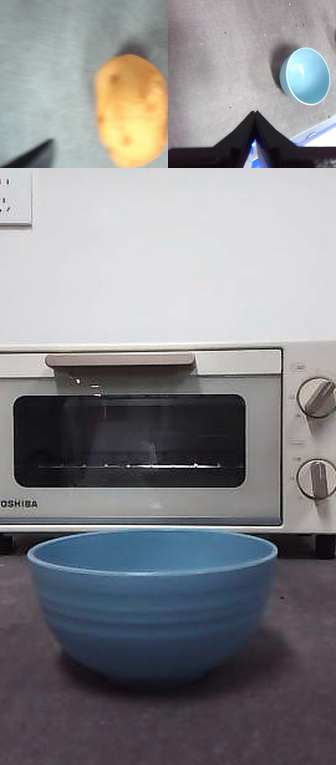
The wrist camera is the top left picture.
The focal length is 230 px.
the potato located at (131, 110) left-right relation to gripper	Right
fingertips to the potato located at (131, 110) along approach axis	0.04 m
